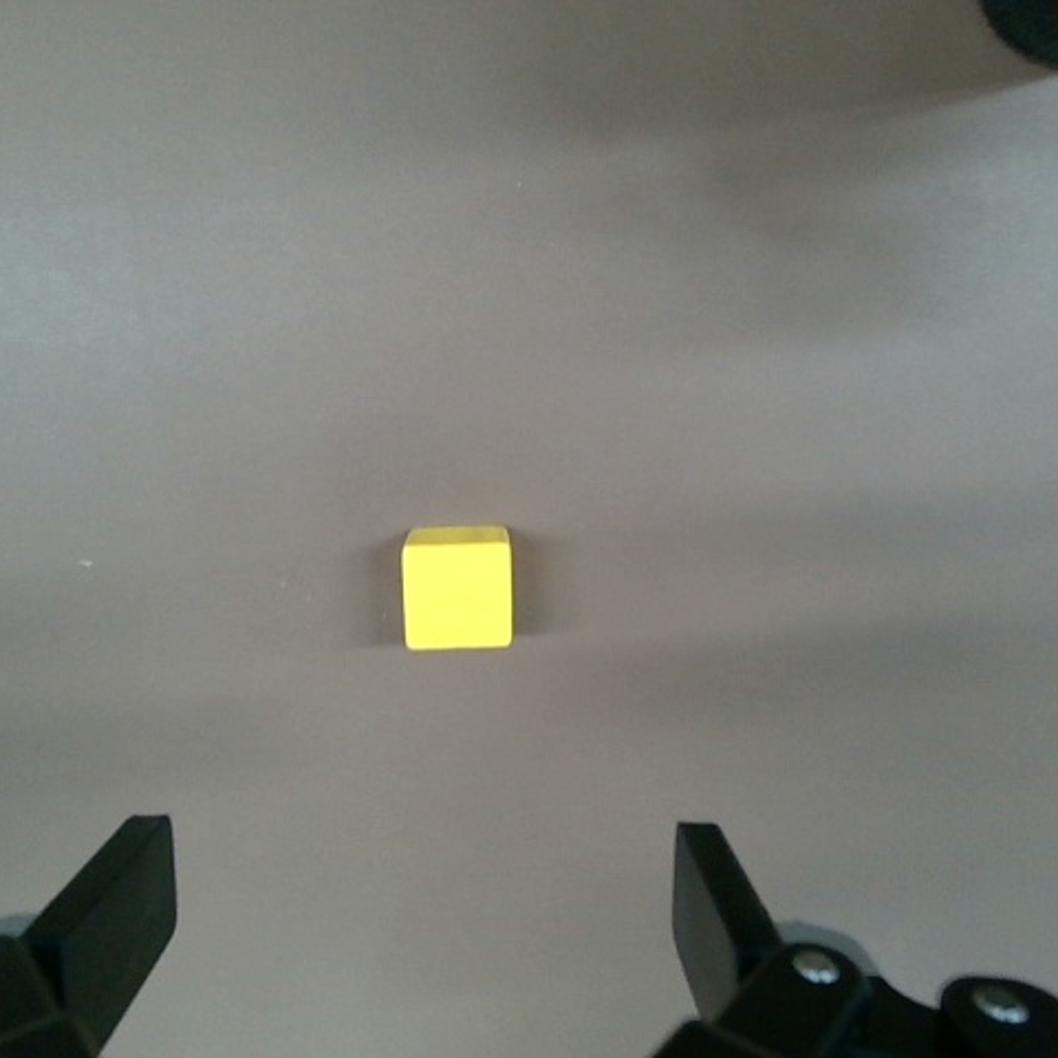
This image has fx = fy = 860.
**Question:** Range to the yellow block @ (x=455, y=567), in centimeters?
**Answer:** 39.0 cm

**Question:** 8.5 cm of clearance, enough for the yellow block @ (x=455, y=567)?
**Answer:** yes

